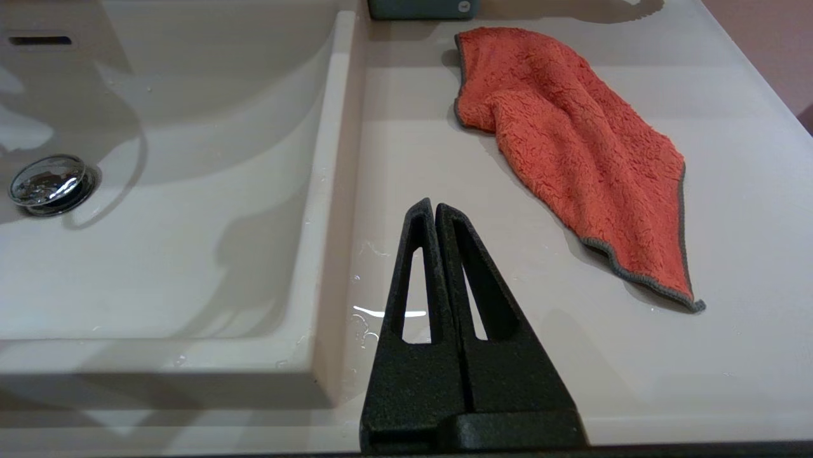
### In terms of actual physical length, which is longer, the round chrome drain plug or the orange-red terry towel seen at (594, 161)?
the orange-red terry towel

### From the camera's view, to reach the sink basin seen at (173, 285), which way must the orange-red terry towel seen at (594, 161) travel horizontally?
left

### Answer down or up: on screen, which way is the orange-red terry towel seen at (594, 161) from the sink basin seen at (173, 285)?
up

### With respect to the round chrome drain plug, is the orange-red terry towel seen at (594, 161) on the right or the left as seen in the photo?
right

### When the round chrome drain plug is moved to the sink basin seen at (173, 285), is the motion up or down in the image?
down

